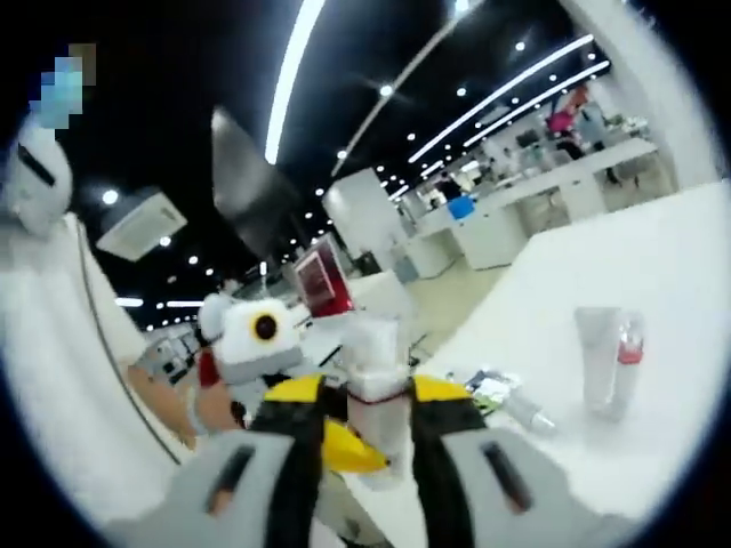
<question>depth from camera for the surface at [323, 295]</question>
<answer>roughly 0.759 m</answer>
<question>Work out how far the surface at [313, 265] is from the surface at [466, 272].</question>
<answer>roughly 2.941 m</answer>
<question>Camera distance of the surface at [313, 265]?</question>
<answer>roughly 0.756 m</answer>
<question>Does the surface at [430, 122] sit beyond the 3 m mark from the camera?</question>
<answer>yes</answer>
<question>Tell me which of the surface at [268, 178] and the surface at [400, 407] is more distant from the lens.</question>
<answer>the surface at [268, 178]</answer>
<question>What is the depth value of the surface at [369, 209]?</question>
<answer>roughly 4.698 m</answer>
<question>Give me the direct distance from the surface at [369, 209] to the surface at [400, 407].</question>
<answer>roughly 4.776 m</answer>
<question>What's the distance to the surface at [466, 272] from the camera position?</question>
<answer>roughly 3.223 m</answer>
